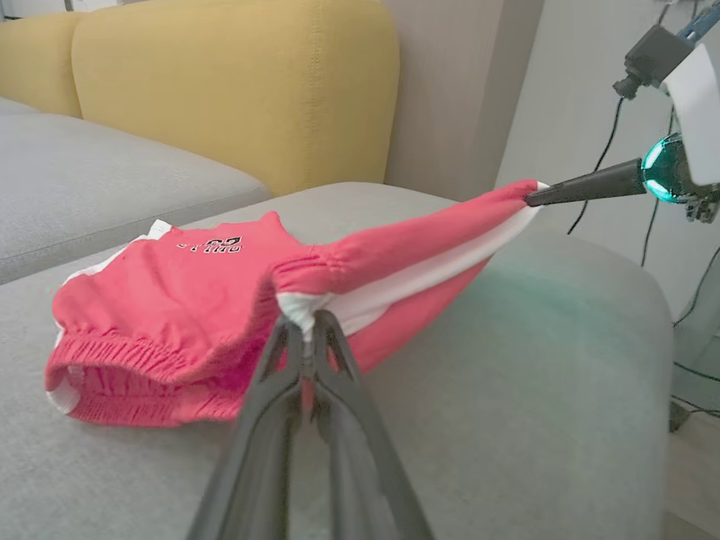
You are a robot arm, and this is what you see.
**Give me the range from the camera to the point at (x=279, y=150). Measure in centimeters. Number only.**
77.6

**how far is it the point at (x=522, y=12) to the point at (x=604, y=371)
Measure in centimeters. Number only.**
83.3

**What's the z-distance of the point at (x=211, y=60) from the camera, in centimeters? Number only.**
81.2

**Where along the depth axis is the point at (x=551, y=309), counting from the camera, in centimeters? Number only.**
38.0

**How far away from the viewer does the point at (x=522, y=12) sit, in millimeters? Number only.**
864

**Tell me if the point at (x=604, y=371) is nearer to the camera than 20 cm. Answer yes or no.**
no

